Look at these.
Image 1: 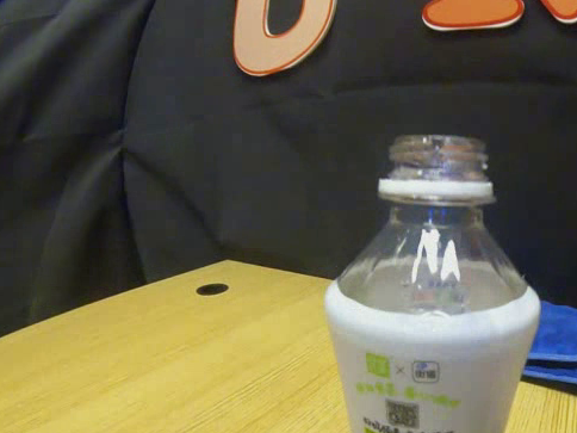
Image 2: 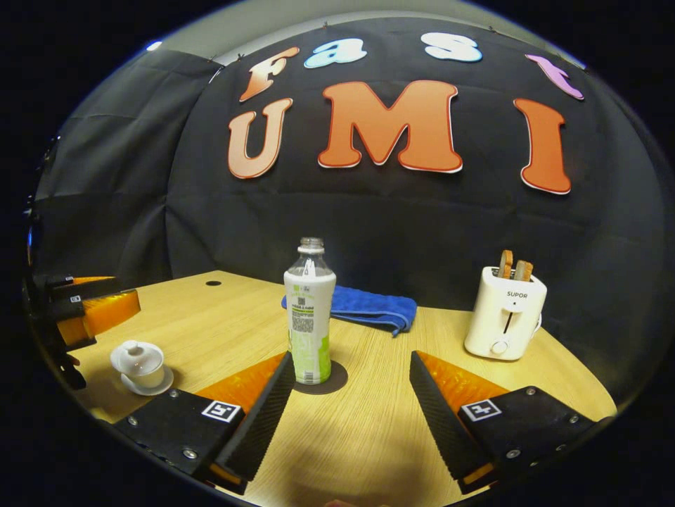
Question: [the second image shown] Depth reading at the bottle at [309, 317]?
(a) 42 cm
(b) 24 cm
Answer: b

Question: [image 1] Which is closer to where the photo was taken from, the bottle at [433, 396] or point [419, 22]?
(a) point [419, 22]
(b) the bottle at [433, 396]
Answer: b

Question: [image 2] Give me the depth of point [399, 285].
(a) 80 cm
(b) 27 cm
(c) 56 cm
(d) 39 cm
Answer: c

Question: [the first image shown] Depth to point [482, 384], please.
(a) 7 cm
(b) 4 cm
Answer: a

